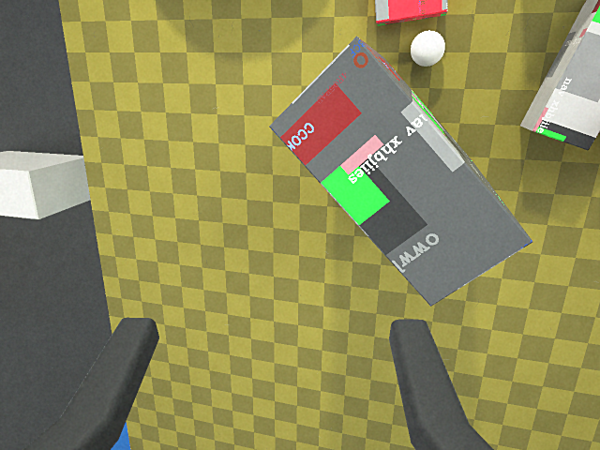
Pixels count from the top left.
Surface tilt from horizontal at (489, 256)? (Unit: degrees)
~0°
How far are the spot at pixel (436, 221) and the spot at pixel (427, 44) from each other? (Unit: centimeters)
~19.4 centimetres
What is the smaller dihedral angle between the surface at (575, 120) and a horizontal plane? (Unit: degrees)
~0°
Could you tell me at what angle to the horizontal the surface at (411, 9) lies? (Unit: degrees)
~0°
